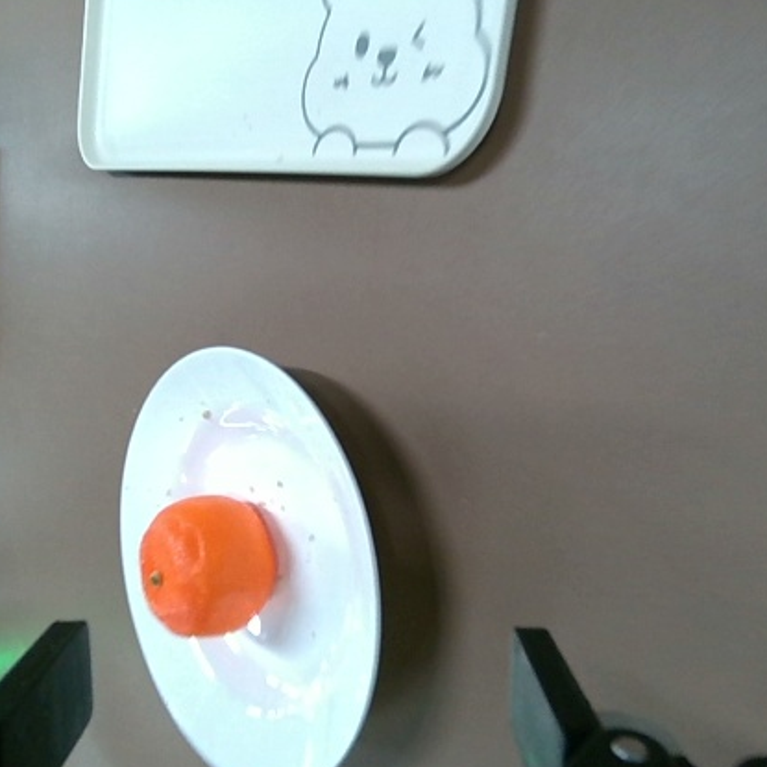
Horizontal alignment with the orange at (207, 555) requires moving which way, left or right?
left

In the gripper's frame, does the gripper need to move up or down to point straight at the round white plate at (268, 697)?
down

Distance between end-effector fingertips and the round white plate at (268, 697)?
0.244 metres

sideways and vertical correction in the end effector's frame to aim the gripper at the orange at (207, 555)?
left: 0.059 metres / down: 0.046 metres

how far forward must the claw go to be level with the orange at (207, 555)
0.182 metres

